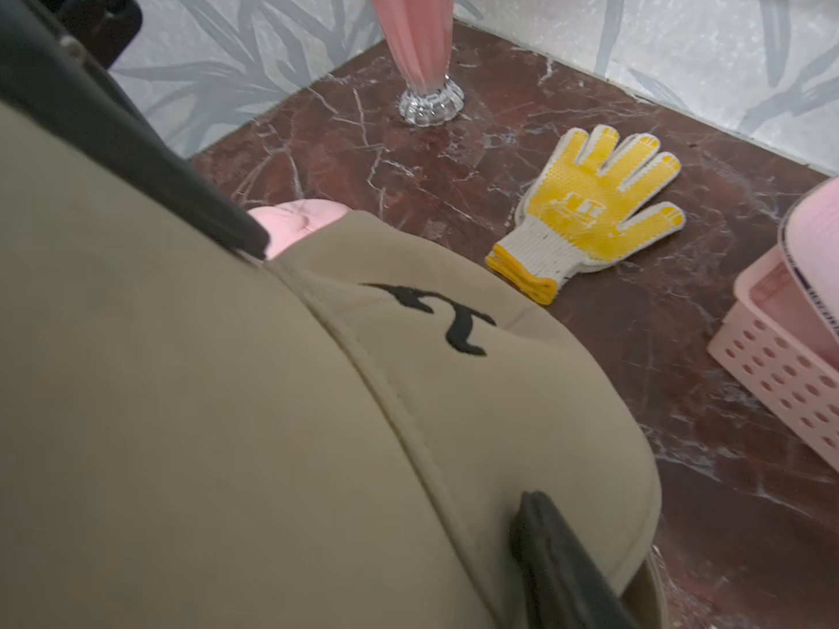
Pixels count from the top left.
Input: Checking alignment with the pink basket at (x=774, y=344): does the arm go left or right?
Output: Right.
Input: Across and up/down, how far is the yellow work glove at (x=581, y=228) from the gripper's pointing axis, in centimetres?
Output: Right by 13 centimetres / down by 4 centimetres.
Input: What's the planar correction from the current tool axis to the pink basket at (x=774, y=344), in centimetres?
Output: Right by 22 centimetres / down by 6 centimetres.
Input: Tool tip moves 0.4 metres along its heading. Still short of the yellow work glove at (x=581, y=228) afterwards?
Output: No.
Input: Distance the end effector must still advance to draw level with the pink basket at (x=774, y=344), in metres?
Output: 0.15 metres.
